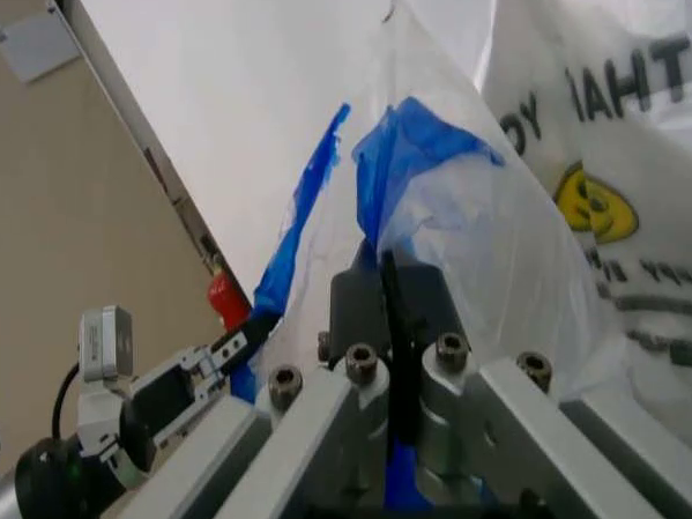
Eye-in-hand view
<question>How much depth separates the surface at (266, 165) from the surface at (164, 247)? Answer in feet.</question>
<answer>4.7 feet</answer>
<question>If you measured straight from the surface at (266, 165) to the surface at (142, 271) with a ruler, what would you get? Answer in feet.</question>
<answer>5.4 feet</answer>
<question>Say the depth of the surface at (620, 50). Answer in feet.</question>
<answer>0.9 feet</answer>
